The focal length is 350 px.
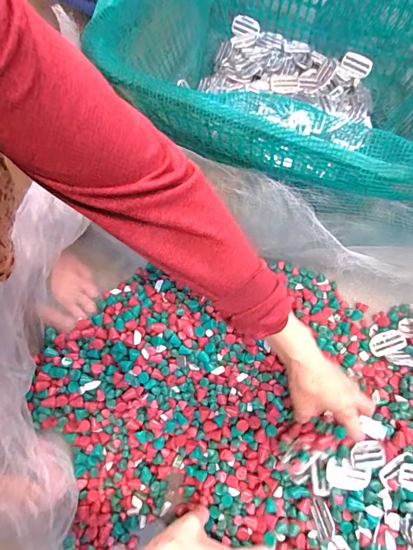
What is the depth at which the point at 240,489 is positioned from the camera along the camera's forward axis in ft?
1.279

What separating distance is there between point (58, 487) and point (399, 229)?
1.640 ft

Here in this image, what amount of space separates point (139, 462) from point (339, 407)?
0.259 metres

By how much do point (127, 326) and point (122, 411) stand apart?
4.32 inches

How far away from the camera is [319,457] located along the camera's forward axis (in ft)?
1.210

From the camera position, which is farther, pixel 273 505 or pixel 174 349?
pixel 174 349

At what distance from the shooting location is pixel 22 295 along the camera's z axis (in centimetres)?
40.5

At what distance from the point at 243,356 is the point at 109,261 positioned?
238 mm

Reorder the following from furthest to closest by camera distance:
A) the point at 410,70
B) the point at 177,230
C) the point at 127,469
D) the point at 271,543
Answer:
1. the point at 410,70
2. the point at 127,469
3. the point at 271,543
4. the point at 177,230

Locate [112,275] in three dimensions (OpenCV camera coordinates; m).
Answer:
(-0.134, 0.006, 0.522)

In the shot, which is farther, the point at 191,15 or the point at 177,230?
the point at 191,15

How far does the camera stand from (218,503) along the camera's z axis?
0.397m

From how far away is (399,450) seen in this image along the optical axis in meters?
0.368

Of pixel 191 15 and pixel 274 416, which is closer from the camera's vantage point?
pixel 274 416

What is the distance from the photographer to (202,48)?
62.3 cm

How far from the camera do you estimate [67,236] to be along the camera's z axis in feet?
1.395

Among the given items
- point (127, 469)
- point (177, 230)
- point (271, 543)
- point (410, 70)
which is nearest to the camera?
point (177, 230)

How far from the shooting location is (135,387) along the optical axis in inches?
17.62

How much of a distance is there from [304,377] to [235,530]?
195mm

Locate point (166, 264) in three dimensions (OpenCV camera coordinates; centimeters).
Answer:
(-3.1, -0.5, 28.8)

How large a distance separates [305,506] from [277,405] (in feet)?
0.374

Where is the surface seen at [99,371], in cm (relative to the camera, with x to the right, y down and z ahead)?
(-13.6, 12.9, 45.2)

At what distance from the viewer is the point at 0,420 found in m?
0.360
